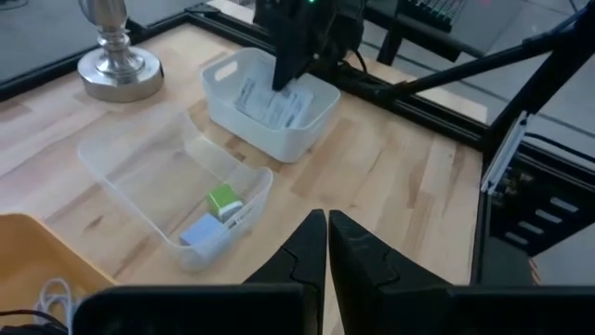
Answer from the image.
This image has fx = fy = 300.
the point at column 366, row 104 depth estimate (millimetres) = 613
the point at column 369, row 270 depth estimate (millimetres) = 63
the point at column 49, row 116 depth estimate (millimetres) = 459
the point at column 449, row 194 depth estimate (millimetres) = 498
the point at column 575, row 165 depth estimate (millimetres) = 557
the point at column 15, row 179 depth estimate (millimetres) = 383
